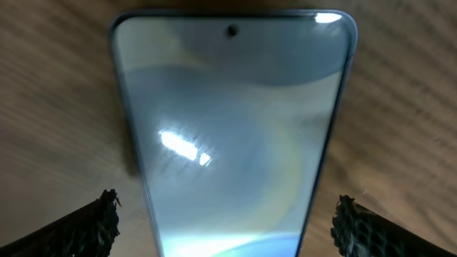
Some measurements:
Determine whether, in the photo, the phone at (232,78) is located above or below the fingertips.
Above
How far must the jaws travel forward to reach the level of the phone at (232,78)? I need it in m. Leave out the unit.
0.010
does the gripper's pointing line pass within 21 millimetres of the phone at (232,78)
Nope
